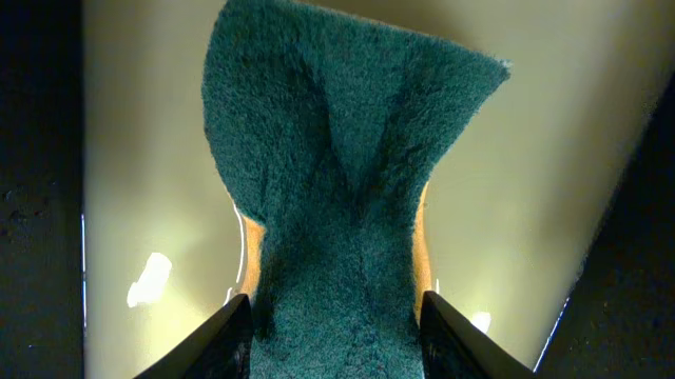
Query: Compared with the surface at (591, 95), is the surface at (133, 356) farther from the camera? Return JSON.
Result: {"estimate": true}
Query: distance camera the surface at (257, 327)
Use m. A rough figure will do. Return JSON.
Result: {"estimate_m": 0.09}
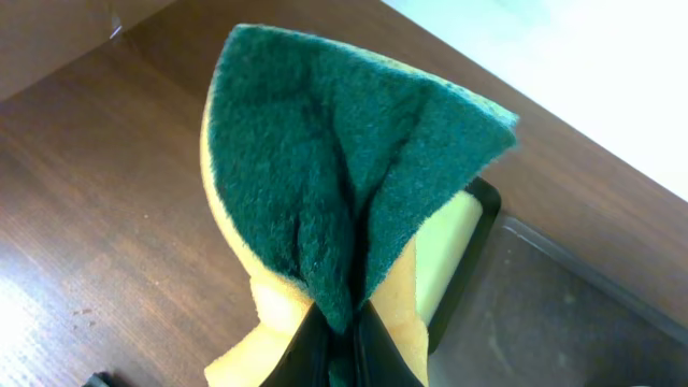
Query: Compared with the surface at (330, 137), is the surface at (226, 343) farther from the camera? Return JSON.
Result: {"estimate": true}
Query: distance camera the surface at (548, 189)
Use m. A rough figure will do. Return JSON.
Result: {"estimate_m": 0.59}
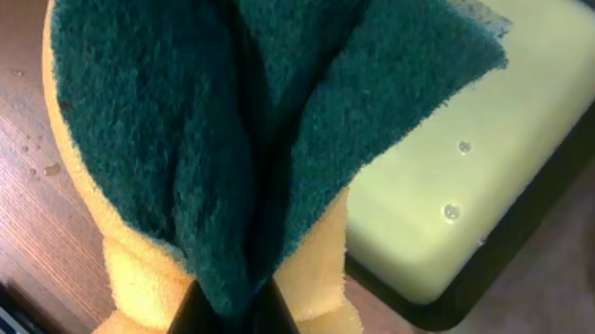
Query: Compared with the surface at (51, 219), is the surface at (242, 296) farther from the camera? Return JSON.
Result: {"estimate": false}
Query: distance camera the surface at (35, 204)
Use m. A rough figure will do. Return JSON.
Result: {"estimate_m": 0.41}
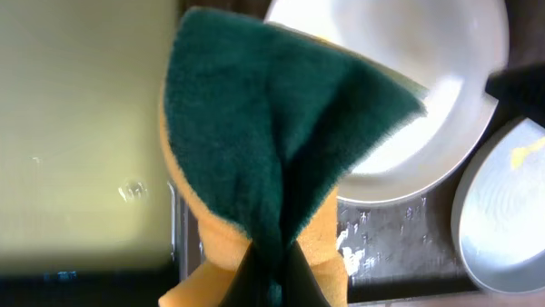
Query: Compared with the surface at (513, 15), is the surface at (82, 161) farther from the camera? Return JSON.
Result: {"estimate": false}
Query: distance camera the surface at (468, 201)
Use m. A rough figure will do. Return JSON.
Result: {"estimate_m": 0.27}
